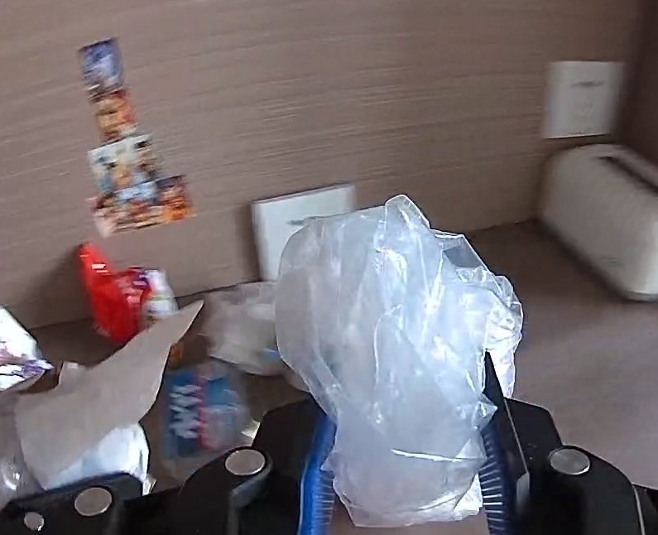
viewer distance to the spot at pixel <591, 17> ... 40.4 cm
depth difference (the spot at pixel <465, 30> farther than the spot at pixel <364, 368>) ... 27.3 cm
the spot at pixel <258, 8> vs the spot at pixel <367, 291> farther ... the spot at pixel <258, 8>
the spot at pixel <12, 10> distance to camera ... 28.2 cm
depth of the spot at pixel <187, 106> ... 36.8 cm
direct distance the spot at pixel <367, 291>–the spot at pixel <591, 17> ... 44.7 cm
